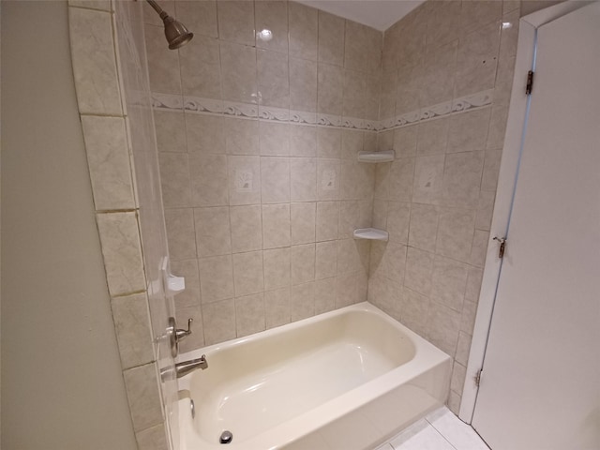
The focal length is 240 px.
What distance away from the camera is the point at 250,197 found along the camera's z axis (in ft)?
4.61

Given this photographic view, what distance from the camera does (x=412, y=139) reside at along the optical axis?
1.50 m

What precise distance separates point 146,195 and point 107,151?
0.77ft

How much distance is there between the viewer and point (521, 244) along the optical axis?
3.43 feet

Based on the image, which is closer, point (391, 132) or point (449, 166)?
point (449, 166)

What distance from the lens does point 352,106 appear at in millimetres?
1615

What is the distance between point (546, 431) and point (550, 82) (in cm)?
143

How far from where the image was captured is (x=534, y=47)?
3.17 feet

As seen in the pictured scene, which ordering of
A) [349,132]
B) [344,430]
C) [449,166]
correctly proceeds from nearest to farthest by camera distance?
[344,430] < [449,166] < [349,132]

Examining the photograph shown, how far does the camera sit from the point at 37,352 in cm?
41

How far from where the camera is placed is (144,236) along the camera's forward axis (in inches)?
19.4

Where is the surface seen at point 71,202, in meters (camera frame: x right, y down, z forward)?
(-0.37, -0.04, 0.39)

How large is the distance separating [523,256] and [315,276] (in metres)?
1.11

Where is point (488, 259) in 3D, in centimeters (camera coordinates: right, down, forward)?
(91, 16, 116)

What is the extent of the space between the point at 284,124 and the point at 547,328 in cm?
157

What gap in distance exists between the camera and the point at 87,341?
44 centimetres

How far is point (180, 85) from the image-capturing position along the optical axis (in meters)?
1.17

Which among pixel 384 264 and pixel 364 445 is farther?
pixel 384 264

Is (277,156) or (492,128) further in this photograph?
(277,156)

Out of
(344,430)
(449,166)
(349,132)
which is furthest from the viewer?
(349,132)

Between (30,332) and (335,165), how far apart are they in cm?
152

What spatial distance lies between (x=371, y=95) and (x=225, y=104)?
1.02 meters

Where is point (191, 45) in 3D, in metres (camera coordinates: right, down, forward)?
(-0.52, -0.87, 1.16)
